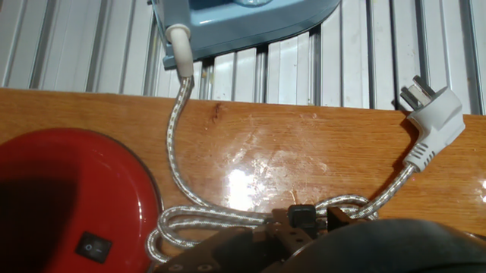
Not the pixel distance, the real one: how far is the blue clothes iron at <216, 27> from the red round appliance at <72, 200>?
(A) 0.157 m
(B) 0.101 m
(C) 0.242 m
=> A
